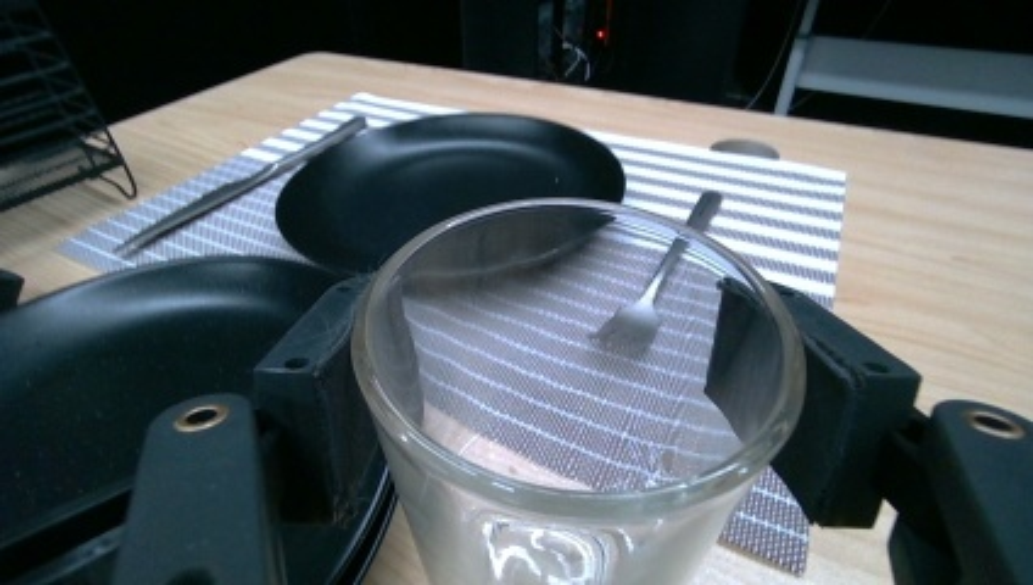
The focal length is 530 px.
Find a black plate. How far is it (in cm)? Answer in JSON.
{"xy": [425, 169], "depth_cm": 38.1}
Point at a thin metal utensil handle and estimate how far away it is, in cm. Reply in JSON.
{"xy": [227, 191], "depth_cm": 37.9}
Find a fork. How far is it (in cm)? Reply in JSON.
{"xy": [624, 335], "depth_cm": 11.7}
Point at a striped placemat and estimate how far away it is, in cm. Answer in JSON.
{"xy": [775, 225], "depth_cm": 32.1}
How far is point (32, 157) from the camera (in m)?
0.415
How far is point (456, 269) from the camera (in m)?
0.105
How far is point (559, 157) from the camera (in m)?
0.371
